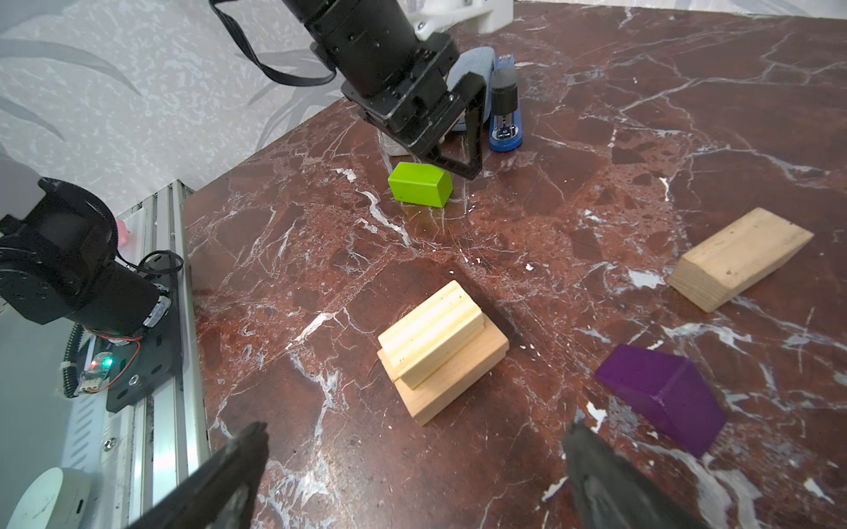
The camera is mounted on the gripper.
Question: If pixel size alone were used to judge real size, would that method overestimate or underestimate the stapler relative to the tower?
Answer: Underestimate

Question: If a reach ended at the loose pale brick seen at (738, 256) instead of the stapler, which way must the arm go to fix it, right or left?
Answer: Left

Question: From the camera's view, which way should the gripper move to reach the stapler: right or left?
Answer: Right

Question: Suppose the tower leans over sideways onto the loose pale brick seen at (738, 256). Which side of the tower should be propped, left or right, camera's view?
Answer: Right

